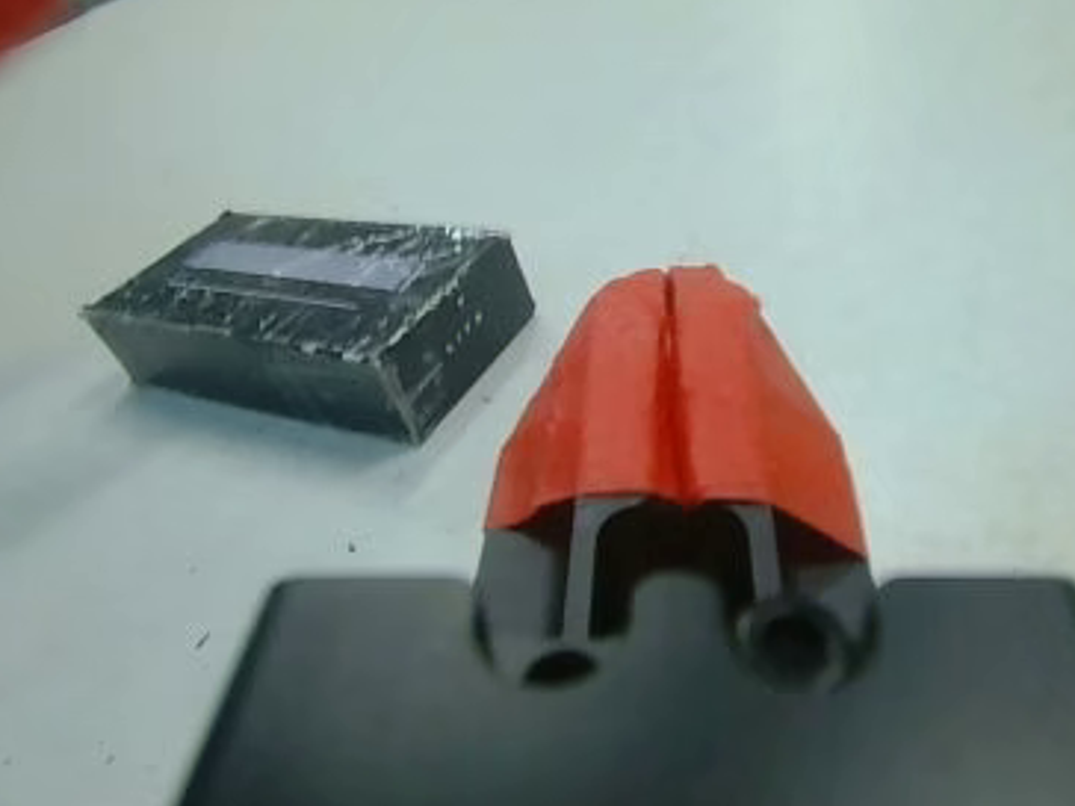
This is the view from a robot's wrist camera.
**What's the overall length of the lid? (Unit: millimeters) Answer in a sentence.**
I'd put the lid at 125 millimetres.

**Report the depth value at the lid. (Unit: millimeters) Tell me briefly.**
223 millimetres, roughly.

